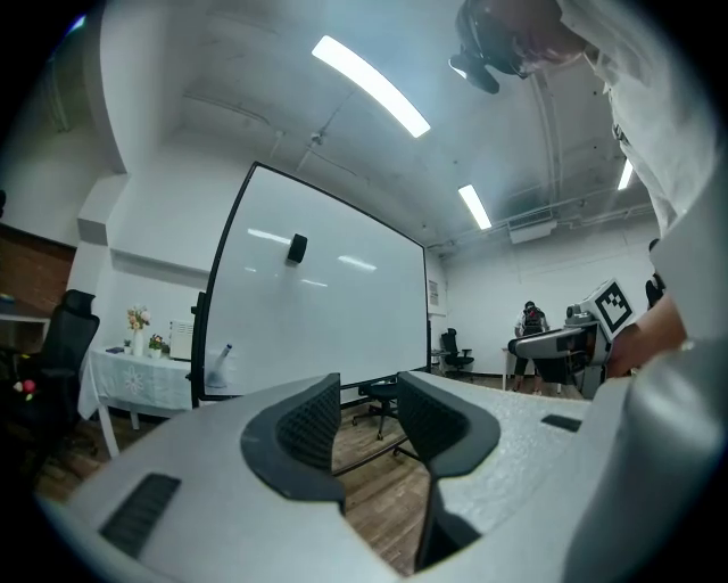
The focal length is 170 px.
Compute the depth of the whiteboard at pixel (320,295) in camera coordinates.
Answer: 2.2 feet
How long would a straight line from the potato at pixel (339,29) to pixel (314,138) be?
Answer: There isn't a potato in this view.
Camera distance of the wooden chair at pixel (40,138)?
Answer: There isn't a wooden chair in this view.
Where in the image can you see an office chair?
Answer: (382,393)
